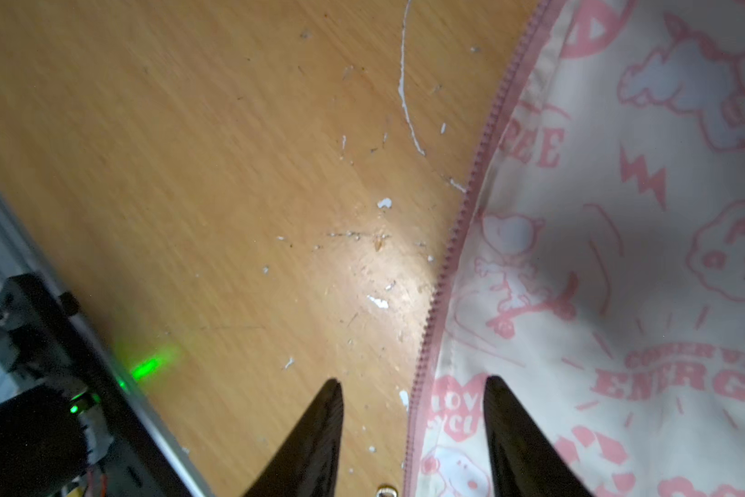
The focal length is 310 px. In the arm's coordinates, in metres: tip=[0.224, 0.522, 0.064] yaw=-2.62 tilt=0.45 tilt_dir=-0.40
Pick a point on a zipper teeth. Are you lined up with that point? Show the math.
Zipper teeth: pixel (480, 164)
Spot straight below the gripper: (434, 324)
Error right in the image ~ 0.021 m
Error up in the image ~ 0.068 m
Image right, in the arm's axes = (cos(yaw), sin(yaw)) = (cos(-2.62), sin(-2.62)) = (-0.867, -0.498)
Image up, in the arm's axes = (-sin(yaw), cos(yaw)) = (0.498, -0.867)
Move = error right * image right + error up * image up = 0.021 * (-0.867, -0.498) + 0.068 * (0.498, -0.867) = (0.016, -0.069) m
Goal = tip + move = (0.224, 0.522) + (0.016, -0.069) = (0.240, 0.453) m
Length of the move = sqrt(0.016**2 + (-0.069)**2) = 0.071 m
Lined up (within 0.02 m)? 0.071 >= 0.02, so no
